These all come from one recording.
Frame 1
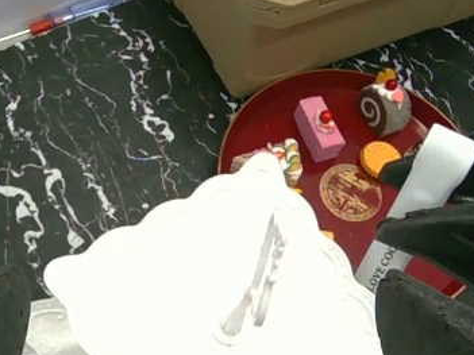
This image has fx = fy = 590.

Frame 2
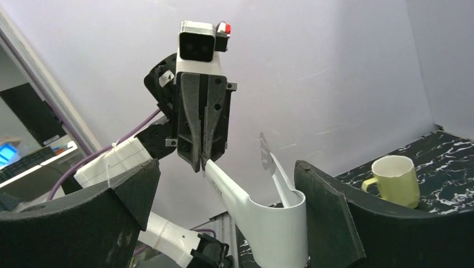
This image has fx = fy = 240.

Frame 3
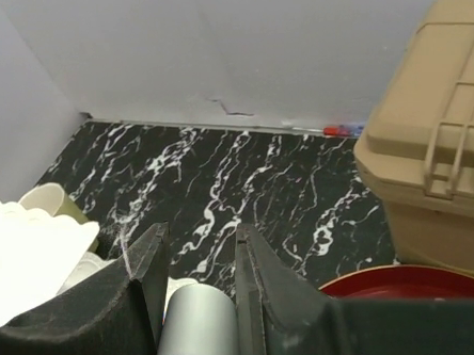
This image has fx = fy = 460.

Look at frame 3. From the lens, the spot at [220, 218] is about 0.653 meters away.
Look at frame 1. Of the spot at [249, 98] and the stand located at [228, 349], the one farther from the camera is the spot at [249, 98].
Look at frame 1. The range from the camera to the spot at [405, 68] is 0.758 meters.
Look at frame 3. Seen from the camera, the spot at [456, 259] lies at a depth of 0.454 meters.
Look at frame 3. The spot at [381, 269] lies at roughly 0.496 meters from the camera.
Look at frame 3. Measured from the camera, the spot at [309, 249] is 0.574 meters away.
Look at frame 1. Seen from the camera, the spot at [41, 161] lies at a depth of 0.611 meters.
